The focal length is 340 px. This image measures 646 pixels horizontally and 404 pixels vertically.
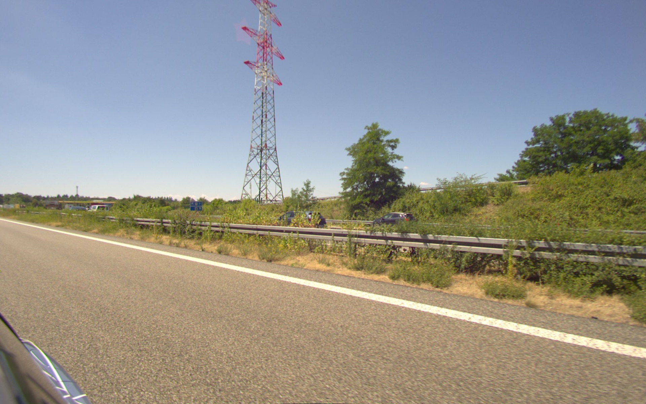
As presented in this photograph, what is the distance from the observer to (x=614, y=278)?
17.8 ft

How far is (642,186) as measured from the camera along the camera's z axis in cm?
2487

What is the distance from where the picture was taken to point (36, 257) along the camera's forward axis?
10.3 metres

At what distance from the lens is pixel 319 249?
10.8 metres

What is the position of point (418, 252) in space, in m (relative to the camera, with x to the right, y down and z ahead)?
(2.22, 1.11, 7.45)

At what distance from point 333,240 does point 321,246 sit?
0.56m

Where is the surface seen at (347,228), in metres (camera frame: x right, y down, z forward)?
(0.85, 0.77, 9.78)

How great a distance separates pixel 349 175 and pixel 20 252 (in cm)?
3419

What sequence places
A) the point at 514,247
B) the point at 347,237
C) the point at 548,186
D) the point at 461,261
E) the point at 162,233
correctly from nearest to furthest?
1. the point at 514,247
2. the point at 461,261
3. the point at 347,237
4. the point at 162,233
5. the point at 548,186

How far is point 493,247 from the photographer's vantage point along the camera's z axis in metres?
6.60

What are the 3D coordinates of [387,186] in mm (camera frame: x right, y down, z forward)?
(7885, -1599, 38049)

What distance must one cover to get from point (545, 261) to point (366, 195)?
113 feet

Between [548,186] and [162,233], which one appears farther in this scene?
[548,186]

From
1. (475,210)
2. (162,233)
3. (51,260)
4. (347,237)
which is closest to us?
(347,237)

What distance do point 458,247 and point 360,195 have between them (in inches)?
1367

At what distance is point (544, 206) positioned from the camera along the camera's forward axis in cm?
2896

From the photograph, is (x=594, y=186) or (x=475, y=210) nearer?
(x=594, y=186)

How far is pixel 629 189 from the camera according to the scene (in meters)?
25.1

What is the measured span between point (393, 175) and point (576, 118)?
2155 cm

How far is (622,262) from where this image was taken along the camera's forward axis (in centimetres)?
535

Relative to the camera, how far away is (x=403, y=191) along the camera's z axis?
3879 centimetres

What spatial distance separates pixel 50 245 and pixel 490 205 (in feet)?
113

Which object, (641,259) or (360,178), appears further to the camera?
(360,178)
